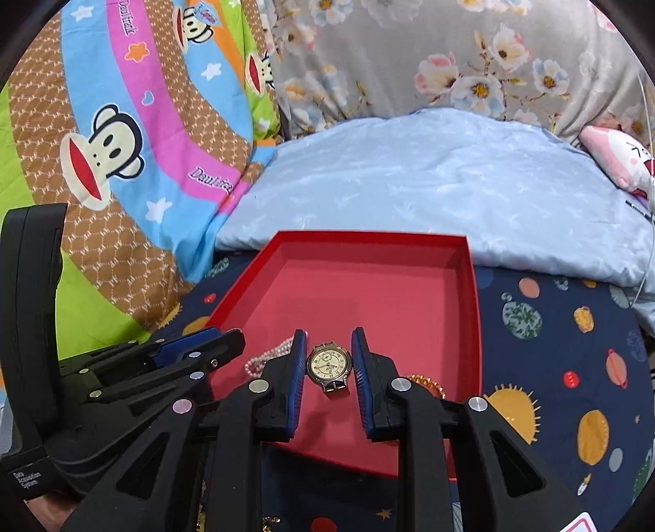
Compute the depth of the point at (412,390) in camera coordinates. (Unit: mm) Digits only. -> 72
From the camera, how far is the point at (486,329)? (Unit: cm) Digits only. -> 21.2
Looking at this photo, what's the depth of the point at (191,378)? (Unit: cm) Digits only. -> 8.8
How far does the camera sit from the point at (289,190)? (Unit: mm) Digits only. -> 464
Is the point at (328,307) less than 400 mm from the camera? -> Yes
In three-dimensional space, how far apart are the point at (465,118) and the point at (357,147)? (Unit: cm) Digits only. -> 47.2
